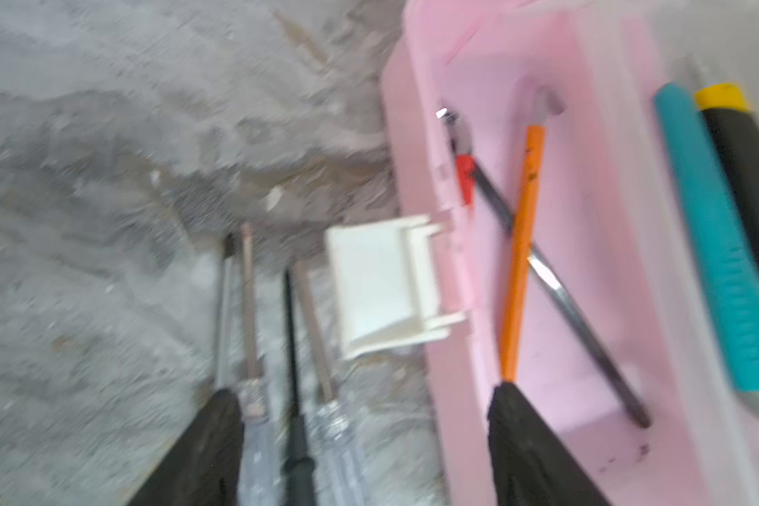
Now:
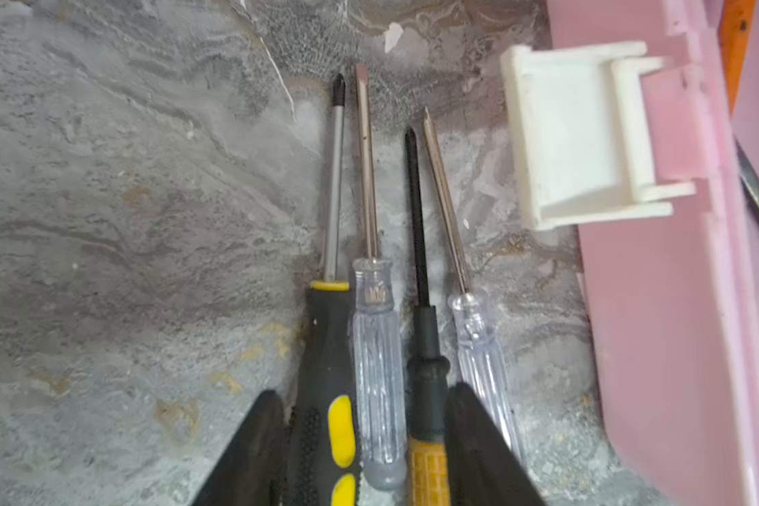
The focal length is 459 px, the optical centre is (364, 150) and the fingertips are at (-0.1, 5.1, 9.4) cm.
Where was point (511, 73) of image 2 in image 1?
[329, 245]
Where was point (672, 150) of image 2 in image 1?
[449, 290]
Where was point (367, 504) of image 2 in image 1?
out of view
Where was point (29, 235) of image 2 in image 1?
out of view
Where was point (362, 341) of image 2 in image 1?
[244, 449]
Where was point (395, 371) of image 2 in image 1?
[271, 473]
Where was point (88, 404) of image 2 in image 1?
out of view
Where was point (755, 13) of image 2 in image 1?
[543, 165]
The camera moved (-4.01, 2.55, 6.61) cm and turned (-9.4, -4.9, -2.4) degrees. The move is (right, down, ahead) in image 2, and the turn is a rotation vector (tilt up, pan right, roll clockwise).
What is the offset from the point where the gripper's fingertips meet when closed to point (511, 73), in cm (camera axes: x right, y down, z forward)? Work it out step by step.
Same point in image 1: (329, 245)
Lens distortion: small
With the camera's turn undone = (329, 245) rotated by (9.4, 4.9, 2.4) degrees = (366, 167)
Disparity in x = 366 - 511 = -145 px
Pixels from centre = 366 - 364 = 2 px
Depth = (focal length · move right - pixels from centre · move ahead) / disparity = (459 · (-4.01) - 2 · 6.61) / (-145) = (-1840.59 - 13.22) / (-145) = -1853.81 / (-145) = 12.8 cm
Right of the camera = (x - centre x) · depth / focal length = (511 - 364) · 12.8 / 459 = 4.1 cm
Down from the camera = (y - centre y) · depth / focal length = (73 - 150) · 12.8 / 459 = -2.1 cm
From the fingertips = (right, down, depth) - fingertips = (4.1, -2.1, 12.8) - (-0.1, 5.1, 9.4) = (4.2, -7.2, 3.4) cm
Would closing now pinch that exact spot? no
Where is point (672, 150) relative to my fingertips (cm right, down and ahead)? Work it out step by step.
Same point in image 1: (449, 290)
Lens distortion: small
With the camera's turn undone = (449, 290) rotated by (9.4, 4.9, 2.4) degrees = (482, 217)
Disparity in x = 482 - 672 = -190 px
Pixels from centre = 482 - 364 = 118 px
Depth = (focal length · move right - pixels from centre · move ahead) / disparity = (459 · (-4.01) - 118 · 6.61) / (-190) = (-1840.59 - 779.98) / (-190) = -2620.57 / (-190) = 13.8 cm
Right of the camera = (x - centre x) · depth / focal length = (672 - 364) · 13.8 / 459 = 9.3 cm
Down from the camera = (y - centre y) · depth / focal length = (150 - 150) · 13.8 / 459 = 0.0 cm
From the fingertips = (right, down, depth) - fingertips = (9.3, 0.0, 13.8) - (-0.1, 5.1, 9.4) = (9.4, -5.1, 4.4) cm
Would closing now pinch that exact spot? no
